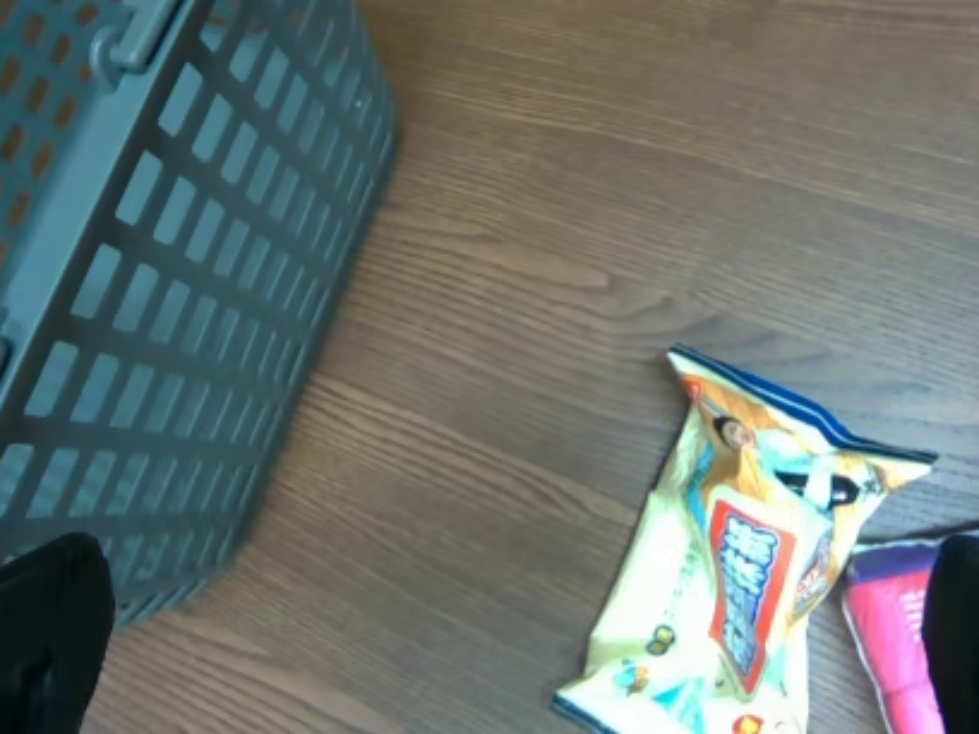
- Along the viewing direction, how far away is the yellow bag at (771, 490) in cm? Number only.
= 35.3
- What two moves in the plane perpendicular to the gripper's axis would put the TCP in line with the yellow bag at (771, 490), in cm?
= right 12.2 / down 16.0
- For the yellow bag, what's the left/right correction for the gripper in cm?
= right 12.2
